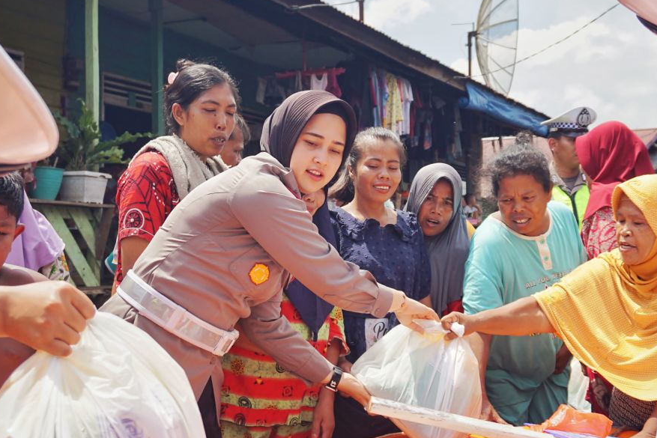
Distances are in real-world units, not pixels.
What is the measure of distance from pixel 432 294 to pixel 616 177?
1411 millimetres

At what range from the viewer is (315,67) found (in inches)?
378

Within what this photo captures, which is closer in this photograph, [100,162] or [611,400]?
[611,400]

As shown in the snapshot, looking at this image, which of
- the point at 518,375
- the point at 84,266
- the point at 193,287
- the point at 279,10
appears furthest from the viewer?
the point at 279,10

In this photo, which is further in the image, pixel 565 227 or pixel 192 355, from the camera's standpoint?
pixel 565 227

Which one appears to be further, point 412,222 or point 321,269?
point 412,222

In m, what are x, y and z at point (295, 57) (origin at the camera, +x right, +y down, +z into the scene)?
(-0.45, -2.26, 9.12)

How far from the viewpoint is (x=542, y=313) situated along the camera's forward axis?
276 cm

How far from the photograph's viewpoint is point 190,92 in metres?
3.01

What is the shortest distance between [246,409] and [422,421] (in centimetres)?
80

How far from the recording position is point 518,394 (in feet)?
10.6

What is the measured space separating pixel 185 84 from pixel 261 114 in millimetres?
6223

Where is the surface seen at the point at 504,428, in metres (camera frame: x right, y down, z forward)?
(0.56, 0.67, 2.07)

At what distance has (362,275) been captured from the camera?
2281 mm

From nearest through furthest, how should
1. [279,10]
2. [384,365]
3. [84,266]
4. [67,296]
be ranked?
1. [67,296]
2. [384,365]
3. [84,266]
4. [279,10]

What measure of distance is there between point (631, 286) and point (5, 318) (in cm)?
244

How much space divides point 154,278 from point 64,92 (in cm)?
582

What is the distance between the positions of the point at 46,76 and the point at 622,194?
6.14 metres

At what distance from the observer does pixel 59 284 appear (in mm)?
1168

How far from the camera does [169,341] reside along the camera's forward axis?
80.6 inches

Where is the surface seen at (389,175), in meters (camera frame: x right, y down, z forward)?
(0.32, -0.22, 3.35)

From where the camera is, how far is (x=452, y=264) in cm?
351

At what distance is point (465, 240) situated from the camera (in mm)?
3627
